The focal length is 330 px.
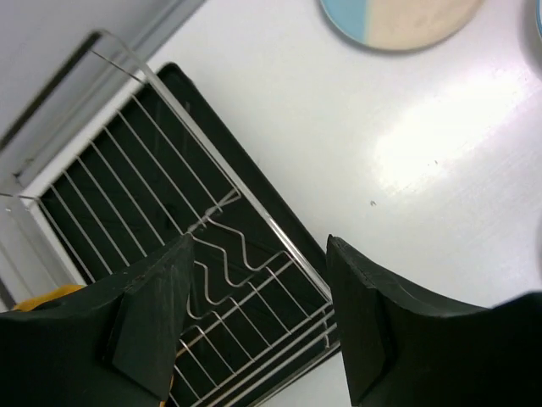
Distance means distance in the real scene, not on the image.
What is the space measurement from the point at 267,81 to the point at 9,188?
1.477 ft

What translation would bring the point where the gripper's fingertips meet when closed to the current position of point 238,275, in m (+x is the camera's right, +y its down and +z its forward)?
(-0.037, 0.069, 0.254)

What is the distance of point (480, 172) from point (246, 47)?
33.7 cm

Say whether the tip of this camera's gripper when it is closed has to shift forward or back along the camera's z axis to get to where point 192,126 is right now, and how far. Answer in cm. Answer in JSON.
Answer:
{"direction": "forward", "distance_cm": 22.4}

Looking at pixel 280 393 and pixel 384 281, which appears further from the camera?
pixel 280 393

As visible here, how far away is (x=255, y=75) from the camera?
0.451 meters

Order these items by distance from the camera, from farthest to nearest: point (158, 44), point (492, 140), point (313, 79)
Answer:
point (158, 44)
point (313, 79)
point (492, 140)

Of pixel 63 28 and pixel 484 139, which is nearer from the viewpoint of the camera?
pixel 484 139

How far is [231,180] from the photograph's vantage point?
1.334ft

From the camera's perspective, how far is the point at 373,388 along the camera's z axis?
8.4cm

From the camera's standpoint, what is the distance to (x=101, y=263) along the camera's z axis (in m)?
0.458

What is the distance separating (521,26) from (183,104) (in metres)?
0.409

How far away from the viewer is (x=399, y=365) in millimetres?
67

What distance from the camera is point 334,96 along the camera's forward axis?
0.424 meters

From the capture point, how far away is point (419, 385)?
63mm

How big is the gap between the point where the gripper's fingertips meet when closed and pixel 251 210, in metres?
0.251

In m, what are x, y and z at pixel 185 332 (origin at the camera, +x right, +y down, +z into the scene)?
(-0.113, 0.163, 0.418)

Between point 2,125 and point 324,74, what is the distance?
0.491 m

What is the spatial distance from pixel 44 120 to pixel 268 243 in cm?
40.4

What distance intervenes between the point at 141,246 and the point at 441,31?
1.501 feet

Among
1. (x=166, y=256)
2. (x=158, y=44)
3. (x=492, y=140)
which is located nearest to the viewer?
(x=166, y=256)

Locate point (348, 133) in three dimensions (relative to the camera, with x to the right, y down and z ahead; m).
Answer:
(0.094, -0.089, 0.419)

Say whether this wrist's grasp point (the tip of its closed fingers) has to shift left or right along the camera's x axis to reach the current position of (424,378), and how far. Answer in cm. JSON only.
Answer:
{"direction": "right", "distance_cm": 3.4}

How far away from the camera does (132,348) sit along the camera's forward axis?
8.6 centimetres

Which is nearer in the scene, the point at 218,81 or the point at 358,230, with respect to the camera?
the point at 358,230

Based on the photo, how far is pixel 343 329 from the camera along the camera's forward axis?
4.62 inches

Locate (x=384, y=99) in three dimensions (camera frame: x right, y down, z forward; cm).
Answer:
(13.6, -12.9, 40.9)
